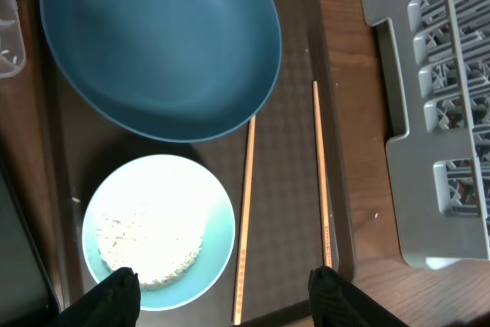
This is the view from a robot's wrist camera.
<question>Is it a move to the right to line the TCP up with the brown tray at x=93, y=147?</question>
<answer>no</answer>
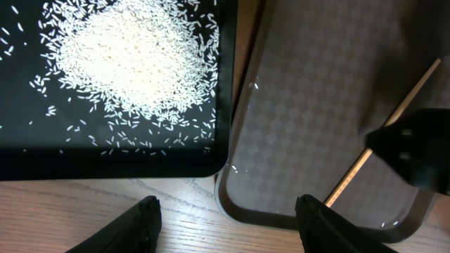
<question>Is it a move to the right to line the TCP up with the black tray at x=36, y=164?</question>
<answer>no</answer>
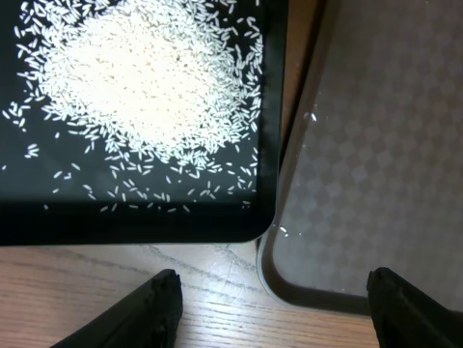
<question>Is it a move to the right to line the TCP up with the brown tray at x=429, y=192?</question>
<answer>yes</answer>
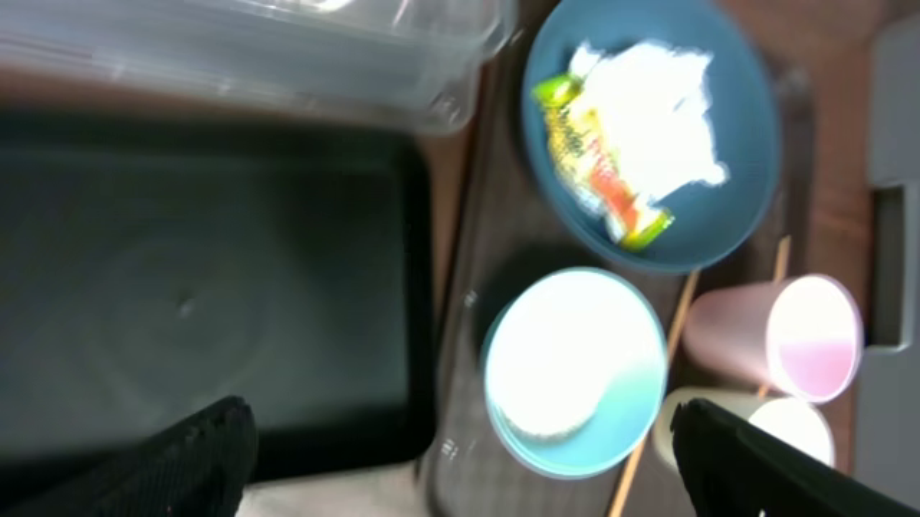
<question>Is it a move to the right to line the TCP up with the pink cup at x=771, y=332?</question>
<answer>yes</answer>
